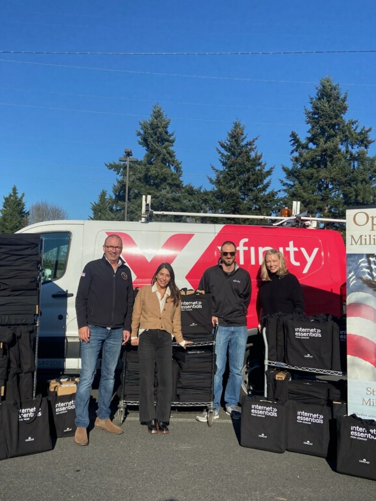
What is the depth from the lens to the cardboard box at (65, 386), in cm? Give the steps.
Opposite edges: (48, 387), (77, 386)
Real size across the line of sight ≈ 31.6 cm
Apparent size = √((77 - 48)² + (387 - 386)²) = 29 px
Focal length ≈ 500 px
Distance from the camera = focal length · real size / apparent size = 500 · 31.6 / 29 = 544.8 cm
